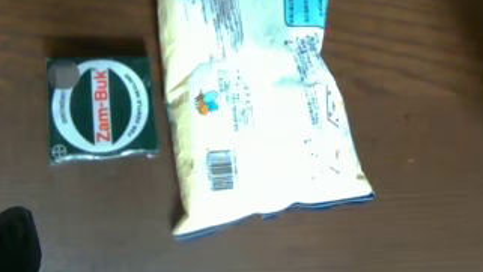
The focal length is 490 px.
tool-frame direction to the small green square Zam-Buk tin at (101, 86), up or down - down
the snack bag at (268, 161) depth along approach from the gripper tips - 177 millimetres
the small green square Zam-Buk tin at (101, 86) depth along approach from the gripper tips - 188 millimetres
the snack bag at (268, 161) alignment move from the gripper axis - right: 1 millimetre, down: 117 millimetres
